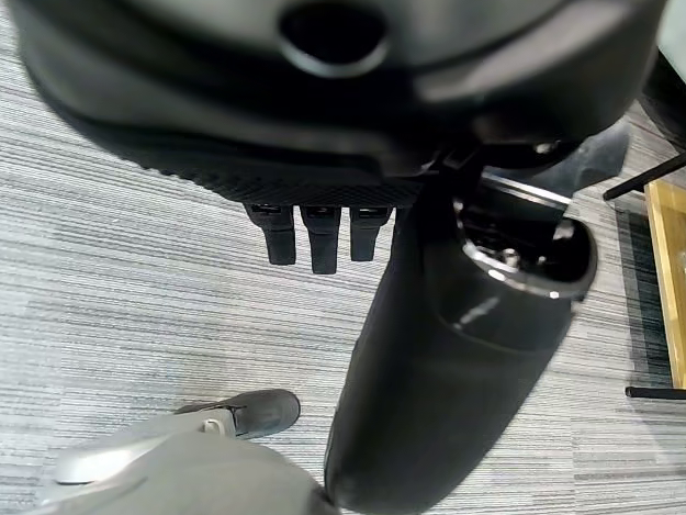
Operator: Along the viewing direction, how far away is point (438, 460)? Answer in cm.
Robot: 6 centimeters
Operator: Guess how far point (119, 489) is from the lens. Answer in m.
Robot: 0.13 meters
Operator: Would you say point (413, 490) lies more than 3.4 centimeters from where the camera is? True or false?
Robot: True
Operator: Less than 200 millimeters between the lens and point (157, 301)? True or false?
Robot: False
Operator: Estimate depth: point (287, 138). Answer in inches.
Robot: 2 inches
